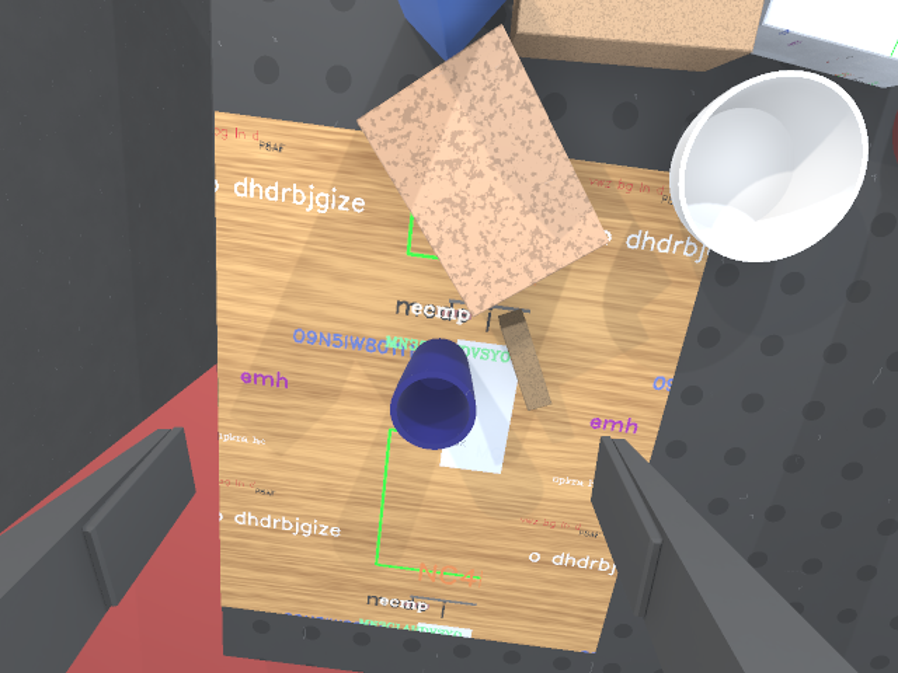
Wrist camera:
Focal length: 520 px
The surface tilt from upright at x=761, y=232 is 20 degrees.
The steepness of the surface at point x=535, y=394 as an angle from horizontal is 0 degrees.
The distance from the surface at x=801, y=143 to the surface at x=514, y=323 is 8.6 inches.
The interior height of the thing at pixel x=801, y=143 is 1.8 inches.
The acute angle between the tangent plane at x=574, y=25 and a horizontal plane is 0 degrees.
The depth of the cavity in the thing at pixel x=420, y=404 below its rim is 3.0 inches.
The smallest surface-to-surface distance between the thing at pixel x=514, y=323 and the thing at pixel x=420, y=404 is 1.2 inches.
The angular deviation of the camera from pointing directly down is 18 degrees.
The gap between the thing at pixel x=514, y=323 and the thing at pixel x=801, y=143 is 4.6 inches.
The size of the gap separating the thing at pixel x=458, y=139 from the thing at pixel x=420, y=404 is 1.4 inches.
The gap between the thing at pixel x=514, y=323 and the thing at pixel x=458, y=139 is 1.0 inches.
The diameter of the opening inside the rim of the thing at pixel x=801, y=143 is 4.0 inches.
